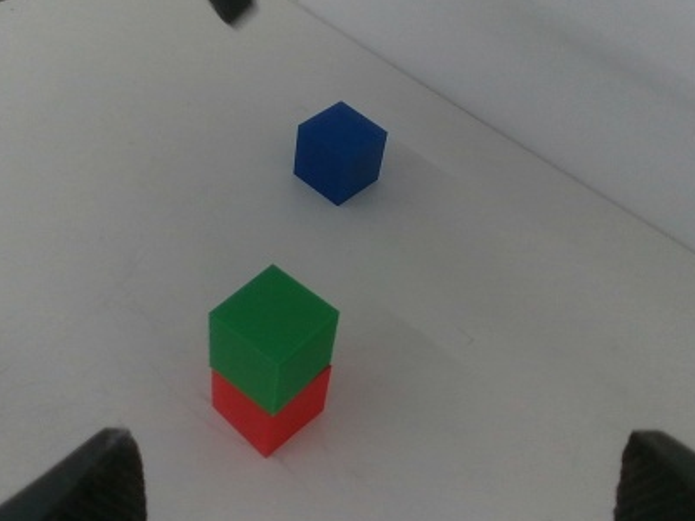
Question: Test item: indicate whether the green cube near (271, 324) is located left or right of the gripper.
(A) left
(B) right
Answer: A

Question: What depth would a depth sensor at the camera report for the green cube near (271, 324)?
(A) 20.9 cm
(B) 41.7 cm
(C) 5.2 cm
(D) 10.4 cm
Answer: B

